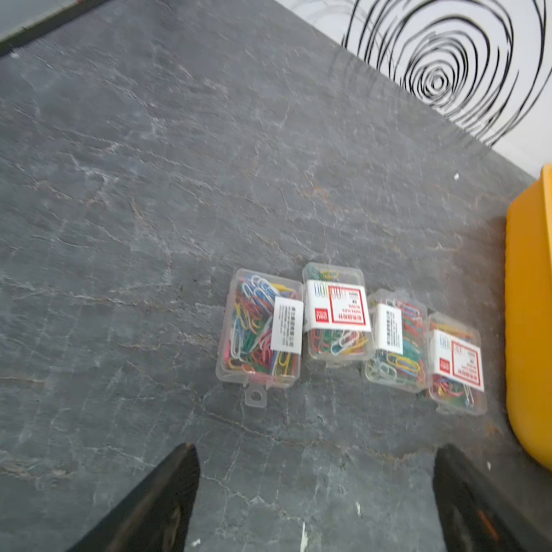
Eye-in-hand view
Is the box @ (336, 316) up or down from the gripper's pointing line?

down

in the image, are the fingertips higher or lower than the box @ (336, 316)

lower

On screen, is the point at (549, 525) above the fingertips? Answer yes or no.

no

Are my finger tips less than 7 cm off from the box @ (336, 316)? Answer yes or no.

no

